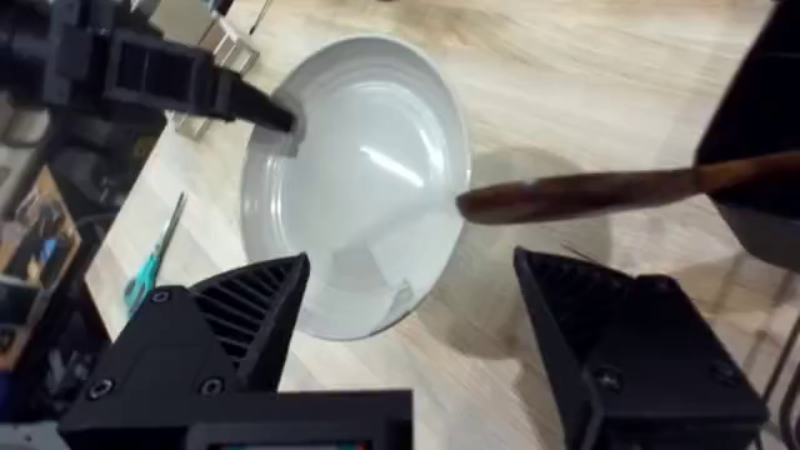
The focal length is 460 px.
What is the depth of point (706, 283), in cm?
29.5
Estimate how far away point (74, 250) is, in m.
1.213
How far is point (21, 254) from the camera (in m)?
1.373
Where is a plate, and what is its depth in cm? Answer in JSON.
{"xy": [354, 183], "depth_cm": 29.5}
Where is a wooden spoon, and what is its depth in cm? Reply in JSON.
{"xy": [588, 194], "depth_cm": 12.2}
